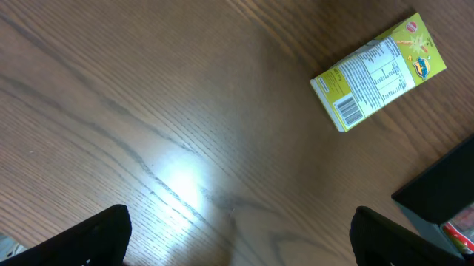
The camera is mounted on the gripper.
Prompt: How wide is the yellow packet at pixel (x=397, y=61), for grasping purposes? Report lengths in centimetres. Roughly is fine.
Response: 7 cm

Prompt: Give me the longest visible dimension of the yellow packet at pixel (x=397, y=61). Report lengths in centimetres. Roughly is fine.
Response: 15 cm

Prompt: How far is the yellow packet at pixel (x=397, y=61) from where the picture was taken? Report lengths in centimetres. Roughly is fine.
Response: 29 cm

